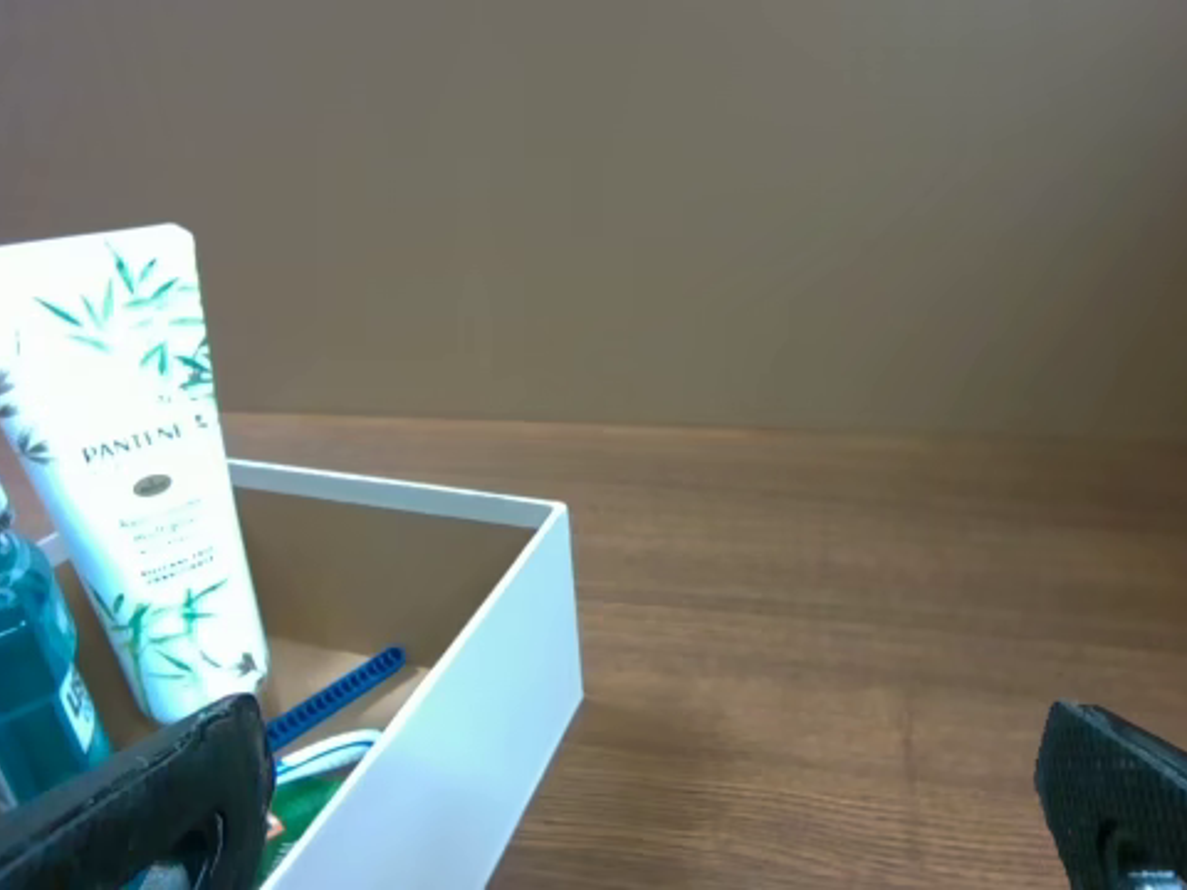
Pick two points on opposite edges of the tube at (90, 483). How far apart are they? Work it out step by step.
True span ≈ 16.1 cm
Edges: (47, 241), (126, 676)
Apparent span = √((126 − 47)² + (676 − 241)²) = 442 px
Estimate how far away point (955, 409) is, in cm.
61.0
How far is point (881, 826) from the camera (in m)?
0.302
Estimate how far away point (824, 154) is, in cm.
53.3
